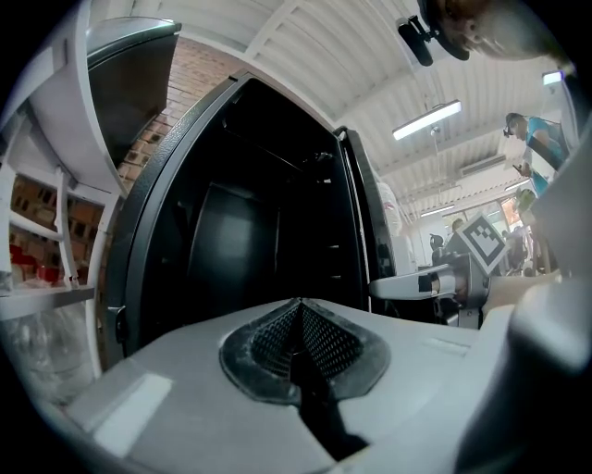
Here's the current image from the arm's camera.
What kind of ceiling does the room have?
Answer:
White, ridged, with strip lights
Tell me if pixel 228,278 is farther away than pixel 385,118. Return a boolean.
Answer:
False
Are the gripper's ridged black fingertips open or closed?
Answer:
Closed, or nearly so
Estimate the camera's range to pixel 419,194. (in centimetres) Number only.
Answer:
328.3
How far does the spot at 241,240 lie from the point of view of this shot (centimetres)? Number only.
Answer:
43.8
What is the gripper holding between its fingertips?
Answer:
Nothing that can be seen
